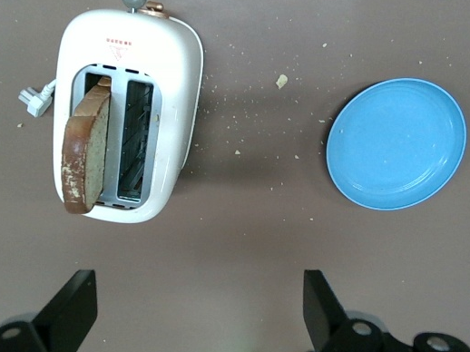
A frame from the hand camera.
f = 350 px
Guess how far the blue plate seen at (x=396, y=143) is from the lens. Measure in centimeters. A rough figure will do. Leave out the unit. 52
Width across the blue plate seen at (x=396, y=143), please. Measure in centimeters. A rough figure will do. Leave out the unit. 20
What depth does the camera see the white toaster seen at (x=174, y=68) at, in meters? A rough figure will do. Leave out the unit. 0.34
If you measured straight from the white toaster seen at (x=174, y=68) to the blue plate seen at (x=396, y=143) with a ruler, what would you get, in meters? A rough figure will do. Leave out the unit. 0.36
